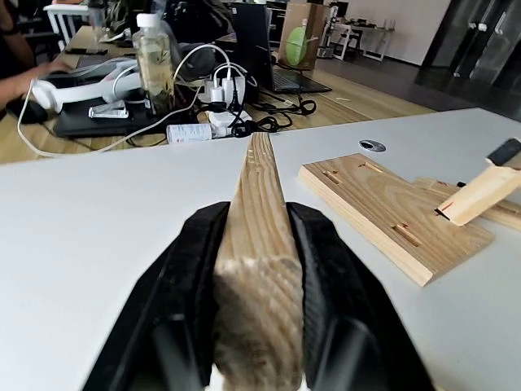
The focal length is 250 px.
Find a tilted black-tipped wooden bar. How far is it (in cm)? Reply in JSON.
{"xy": [480, 190], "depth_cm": 29.5}
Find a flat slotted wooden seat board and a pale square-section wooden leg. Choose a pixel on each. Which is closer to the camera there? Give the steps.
Flat slotted wooden seat board: at (391, 208), depth ≈ 34.8 cm
Pale square-section wooden leg: at (259, 187), depth ≈ 10.6 cm
Depths: 10.6 < 34.8
Answer: pale square-section wooden leg
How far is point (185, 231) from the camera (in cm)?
7.4
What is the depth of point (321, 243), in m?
0.069
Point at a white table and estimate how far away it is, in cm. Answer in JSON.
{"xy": [98, 204], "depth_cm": 35.0}
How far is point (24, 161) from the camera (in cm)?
42.5
